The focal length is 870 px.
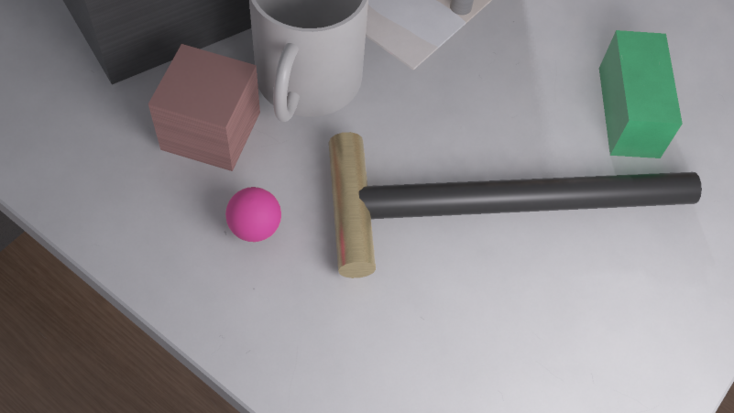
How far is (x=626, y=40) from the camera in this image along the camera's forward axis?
0.69m

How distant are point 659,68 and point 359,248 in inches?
11.10

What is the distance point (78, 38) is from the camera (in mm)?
722

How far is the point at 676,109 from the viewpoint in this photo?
66.0 cm

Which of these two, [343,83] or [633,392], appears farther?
[343,83]

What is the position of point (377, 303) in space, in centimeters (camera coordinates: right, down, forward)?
(0.7, 6.9, 61.8)

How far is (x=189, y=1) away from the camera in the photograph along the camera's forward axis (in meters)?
0.67

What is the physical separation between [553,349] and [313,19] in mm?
330

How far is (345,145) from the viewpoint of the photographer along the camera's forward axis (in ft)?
2.14

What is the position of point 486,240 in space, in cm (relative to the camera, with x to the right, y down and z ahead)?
(8.9, 2.5, 64.8)

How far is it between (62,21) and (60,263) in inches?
35.29

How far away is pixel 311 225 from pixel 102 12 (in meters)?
0.22

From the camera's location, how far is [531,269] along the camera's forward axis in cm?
63.8

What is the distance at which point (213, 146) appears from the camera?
0.64 meters

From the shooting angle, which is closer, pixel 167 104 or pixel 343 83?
pixel 167 104

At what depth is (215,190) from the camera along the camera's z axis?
657 millimetres

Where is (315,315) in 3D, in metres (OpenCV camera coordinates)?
(-0.036, 0.077, 0.610)

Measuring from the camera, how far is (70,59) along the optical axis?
2.331ft

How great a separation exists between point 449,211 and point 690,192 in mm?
185

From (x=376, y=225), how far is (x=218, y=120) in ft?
0.46
